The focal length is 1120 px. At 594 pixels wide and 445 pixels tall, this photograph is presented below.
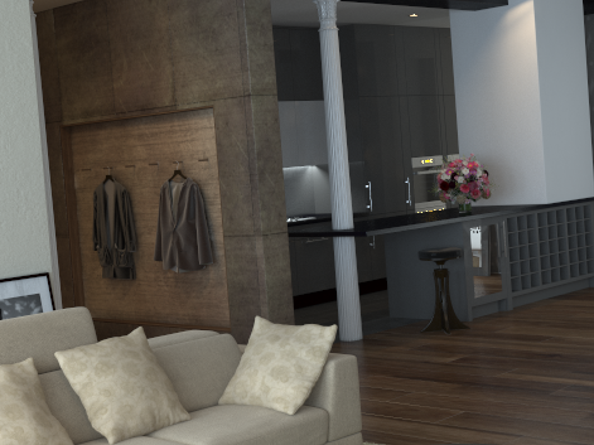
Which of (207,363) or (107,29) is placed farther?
(107,29)

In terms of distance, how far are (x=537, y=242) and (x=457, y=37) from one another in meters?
2.26

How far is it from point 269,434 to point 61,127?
17.6 feet

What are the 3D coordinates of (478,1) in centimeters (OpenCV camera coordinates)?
(171, -208, 1055)

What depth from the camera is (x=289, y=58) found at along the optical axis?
39.8ft

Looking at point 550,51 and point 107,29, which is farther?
point 550,51

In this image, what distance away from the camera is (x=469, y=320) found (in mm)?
9954

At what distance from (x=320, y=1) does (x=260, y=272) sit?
8.30 feet

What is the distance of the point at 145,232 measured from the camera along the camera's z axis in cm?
912

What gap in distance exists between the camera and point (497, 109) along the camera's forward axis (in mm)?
11111

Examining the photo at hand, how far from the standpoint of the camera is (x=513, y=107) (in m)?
11.0

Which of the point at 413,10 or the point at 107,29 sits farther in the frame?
the point at 413,10

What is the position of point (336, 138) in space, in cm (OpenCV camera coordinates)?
(32, -70, 930)

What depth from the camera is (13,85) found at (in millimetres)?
6578

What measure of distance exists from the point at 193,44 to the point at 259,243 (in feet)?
5.22

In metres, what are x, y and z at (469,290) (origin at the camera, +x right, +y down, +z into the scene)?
(1.53, 0.60, 9.96)

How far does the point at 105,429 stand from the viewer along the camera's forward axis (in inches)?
189

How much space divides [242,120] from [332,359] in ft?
10.2

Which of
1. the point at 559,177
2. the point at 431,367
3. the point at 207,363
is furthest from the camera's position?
the point at 559,177

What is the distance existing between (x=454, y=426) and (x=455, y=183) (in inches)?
172

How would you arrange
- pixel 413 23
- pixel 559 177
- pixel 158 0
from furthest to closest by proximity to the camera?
pixel 413 23, pixel 559 177, pixel 158 0

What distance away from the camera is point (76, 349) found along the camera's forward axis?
4951 millimetres

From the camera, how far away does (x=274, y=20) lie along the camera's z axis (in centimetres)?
1156
